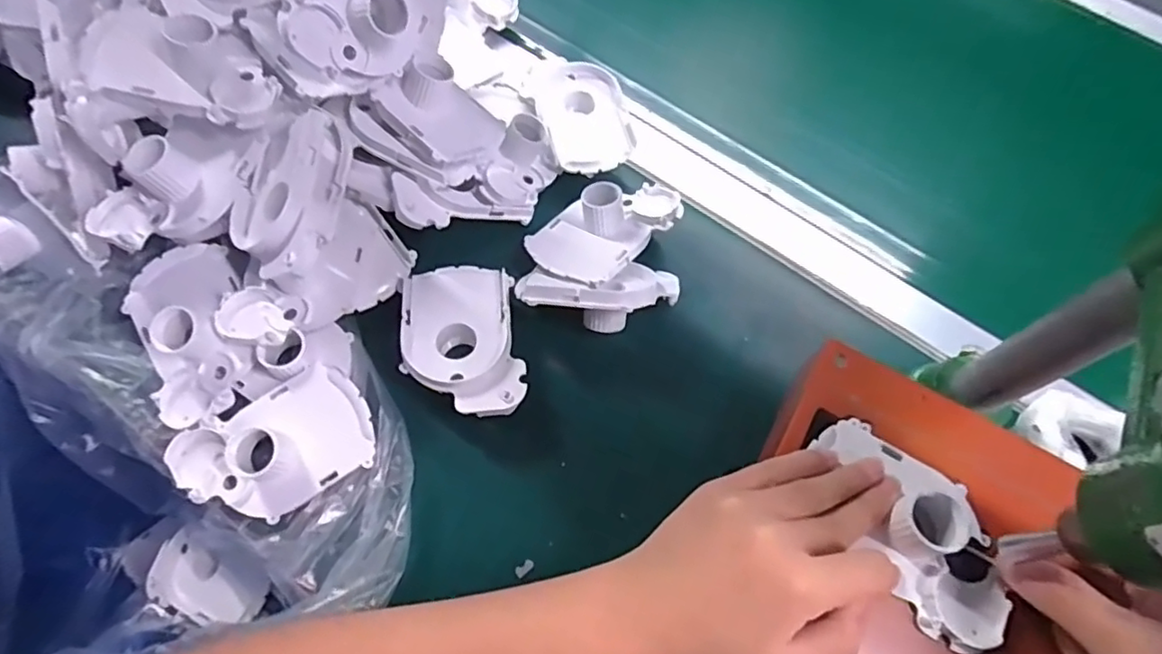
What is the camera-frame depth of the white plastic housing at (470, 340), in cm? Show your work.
Edges: (465, 265), (465, 414)
True span across the view ≈ 9.1 cm
Span in the image = 414 − 265 = 149 px
Focal length ≈ 620 px
Distance from the camera = focal length × true span ÷ span in the image = 620 × 9.1 ÷ 149 = 37.9 cm
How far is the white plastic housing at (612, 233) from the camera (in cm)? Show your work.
Edges: (550, 273), (660, 184)
True span across the view ≈ 9.5 cm
Span in the image = √((660 − 550)² + (273 − 184)²) = 141 px
Distance from the camera = focal length × true span ÷ span in the image = 620 × 9.5 ÷ 141 = 41.8 cm
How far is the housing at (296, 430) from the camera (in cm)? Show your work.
Edges: (187, 496), (368, 405)
True span across the view ≈ 11.0 cm
Span in the image = √((368 − 187)² + (496 − 405)²) = 203 px
Distance from the camera = focal length × true span ÷ span in the image = 620 × 11.0 ÷ 203 = 33.6 cm
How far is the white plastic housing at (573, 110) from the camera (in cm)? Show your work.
Edges: (557, 59), (608, 170)
True span across the view ≈ 9.1 cm
Span in the image = √((608 − 557)² + (170 − 59)²) = 122 px
Distance from the camera = focal length × true span ÷ span in the image = 620 × 9.1 ÷ 122 = 46.2 cm
